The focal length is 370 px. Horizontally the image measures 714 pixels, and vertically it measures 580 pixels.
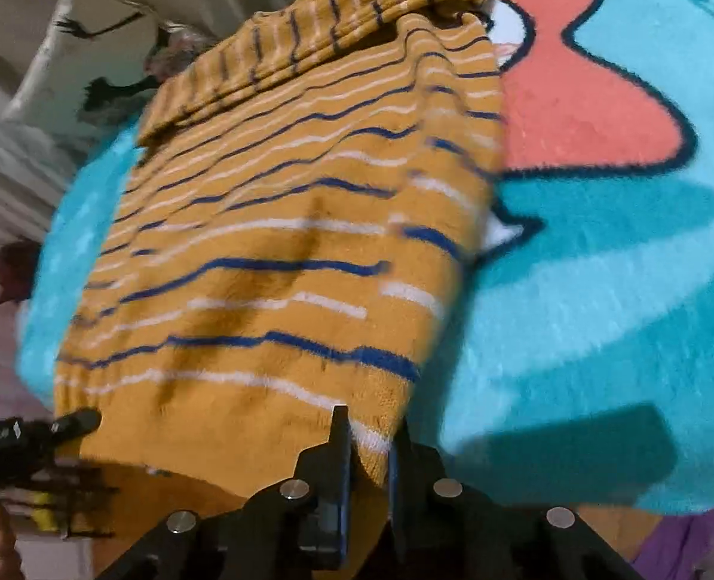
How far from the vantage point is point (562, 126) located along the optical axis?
0.135 meters

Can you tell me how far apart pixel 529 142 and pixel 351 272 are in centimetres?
9.8

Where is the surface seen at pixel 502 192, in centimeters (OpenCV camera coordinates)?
(5.9, -4.1, 13.7)

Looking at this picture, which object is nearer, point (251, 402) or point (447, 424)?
point (447, 424)

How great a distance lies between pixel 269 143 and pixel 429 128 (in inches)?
4.58

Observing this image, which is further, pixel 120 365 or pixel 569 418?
pixel 120 365

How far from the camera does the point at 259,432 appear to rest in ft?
0.426

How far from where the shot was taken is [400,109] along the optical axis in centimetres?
17.9

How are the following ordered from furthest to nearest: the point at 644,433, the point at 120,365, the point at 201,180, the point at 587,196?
the point at 201,180, the point at 120,365, the point at 587,196, the point at 644,433

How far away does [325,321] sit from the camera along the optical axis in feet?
0.461

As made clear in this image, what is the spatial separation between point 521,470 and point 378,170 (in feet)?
0.448

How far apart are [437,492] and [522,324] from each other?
0.068m

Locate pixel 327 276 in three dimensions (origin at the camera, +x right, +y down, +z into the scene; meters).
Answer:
(-0.012, -0.006, 0.152)

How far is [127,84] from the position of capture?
0.443m

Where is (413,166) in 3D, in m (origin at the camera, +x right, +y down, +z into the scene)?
(0.023, -0.051, 0.145)

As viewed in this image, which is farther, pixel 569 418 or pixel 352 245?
pixel 352 245

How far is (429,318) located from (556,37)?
0.638 feet

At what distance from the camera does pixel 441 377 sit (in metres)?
0.121

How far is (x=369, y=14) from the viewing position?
0.236 m

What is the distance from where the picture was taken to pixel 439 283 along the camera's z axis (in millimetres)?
114

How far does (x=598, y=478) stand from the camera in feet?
0.275

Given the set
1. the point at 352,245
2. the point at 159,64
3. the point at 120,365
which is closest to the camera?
the point at 352,245

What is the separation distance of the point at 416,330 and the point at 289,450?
6.1cm
